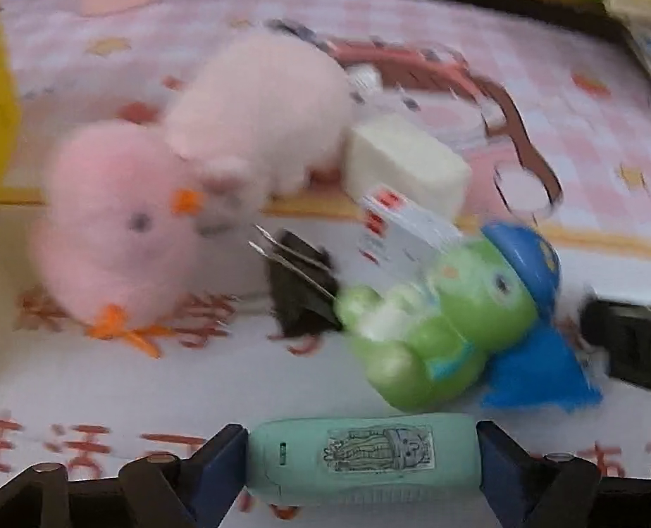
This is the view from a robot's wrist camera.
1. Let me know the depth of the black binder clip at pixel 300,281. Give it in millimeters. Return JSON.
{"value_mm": 203}
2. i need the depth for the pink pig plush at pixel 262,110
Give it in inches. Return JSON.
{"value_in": 8.3}
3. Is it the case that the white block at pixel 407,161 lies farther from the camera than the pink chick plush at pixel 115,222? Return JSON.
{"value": true}
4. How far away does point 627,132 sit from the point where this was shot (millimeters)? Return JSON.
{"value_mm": 354}
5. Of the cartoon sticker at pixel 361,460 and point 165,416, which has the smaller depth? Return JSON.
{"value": "cartoon sticker at pixel 361,460"}
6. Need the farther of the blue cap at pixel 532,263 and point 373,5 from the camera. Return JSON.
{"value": "point 373,5"}
